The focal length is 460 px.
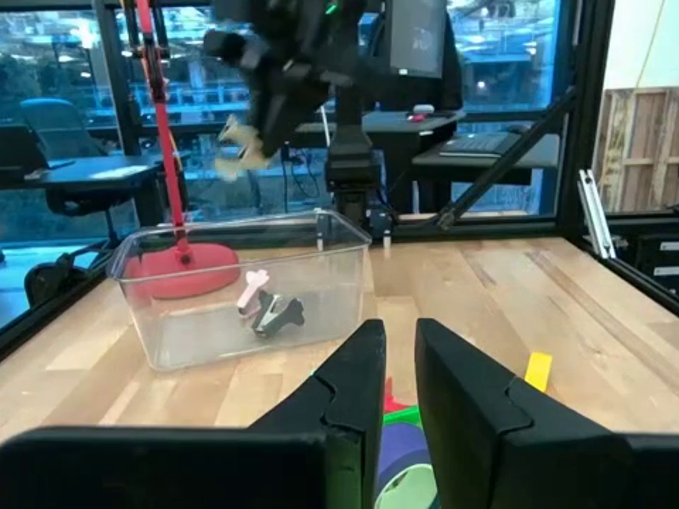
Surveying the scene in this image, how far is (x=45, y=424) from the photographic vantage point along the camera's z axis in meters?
0.364

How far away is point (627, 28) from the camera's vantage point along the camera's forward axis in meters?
2.964

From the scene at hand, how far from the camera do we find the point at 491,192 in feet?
2.581

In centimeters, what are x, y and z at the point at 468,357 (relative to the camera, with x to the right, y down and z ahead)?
(2.3, 1.9, 8.2)

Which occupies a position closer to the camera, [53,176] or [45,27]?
[53,176]

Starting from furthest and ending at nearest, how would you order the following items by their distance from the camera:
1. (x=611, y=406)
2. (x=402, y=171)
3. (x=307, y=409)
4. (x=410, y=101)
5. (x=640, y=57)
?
1. (x=640, y=57)
2. (x=410, y=101)
3. (x=402, y=171)
4. (x=611, y=406)
5. (x=307, y=409)

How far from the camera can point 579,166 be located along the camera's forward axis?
2.361 ft

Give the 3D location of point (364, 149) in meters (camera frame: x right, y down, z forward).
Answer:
(0.038, -0.159, 0.694)

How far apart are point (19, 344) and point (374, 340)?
1.734 feet

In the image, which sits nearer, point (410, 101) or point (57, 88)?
point (410, 101)

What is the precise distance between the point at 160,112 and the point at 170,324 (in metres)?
0.219

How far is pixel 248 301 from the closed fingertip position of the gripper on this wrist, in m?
0.335

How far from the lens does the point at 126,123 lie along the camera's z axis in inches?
126.72

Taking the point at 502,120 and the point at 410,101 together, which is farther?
the point at 502,120

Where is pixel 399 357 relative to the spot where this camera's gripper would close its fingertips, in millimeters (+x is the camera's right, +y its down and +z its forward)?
(45, 79, 331)

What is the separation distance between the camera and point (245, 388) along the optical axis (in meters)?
0.404

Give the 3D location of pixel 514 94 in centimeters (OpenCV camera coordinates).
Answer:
(129.6, -118.8, 334.3)

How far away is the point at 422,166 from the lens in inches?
46.35

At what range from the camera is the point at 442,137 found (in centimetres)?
136.4

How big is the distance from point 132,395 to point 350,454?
41.2 cm

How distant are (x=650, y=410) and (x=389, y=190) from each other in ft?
3.026

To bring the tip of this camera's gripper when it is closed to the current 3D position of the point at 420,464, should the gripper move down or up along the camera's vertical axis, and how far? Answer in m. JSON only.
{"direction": "down", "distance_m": 0.090}

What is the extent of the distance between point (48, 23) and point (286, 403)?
3.969 meters

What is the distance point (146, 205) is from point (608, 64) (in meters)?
3.063

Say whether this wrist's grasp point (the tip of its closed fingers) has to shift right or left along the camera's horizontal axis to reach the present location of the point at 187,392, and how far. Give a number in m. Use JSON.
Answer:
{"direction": "left", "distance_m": 0.146}

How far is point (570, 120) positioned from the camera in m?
0.702

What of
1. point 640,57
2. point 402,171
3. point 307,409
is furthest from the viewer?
point 640,57
